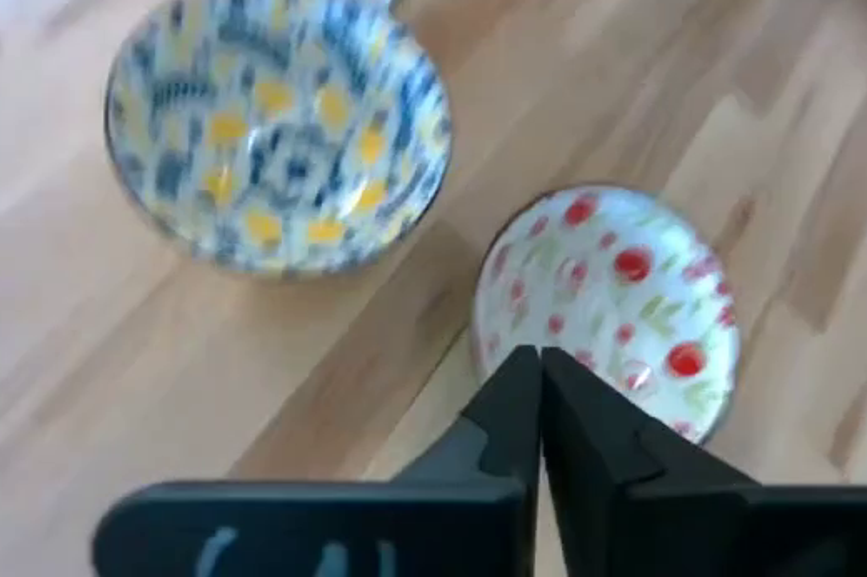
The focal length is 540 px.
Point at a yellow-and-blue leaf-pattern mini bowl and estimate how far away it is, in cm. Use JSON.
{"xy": [279, 117], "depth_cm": 24.3}
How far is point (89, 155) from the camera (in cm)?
22.7
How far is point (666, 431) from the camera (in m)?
0.070
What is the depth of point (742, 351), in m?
0.301
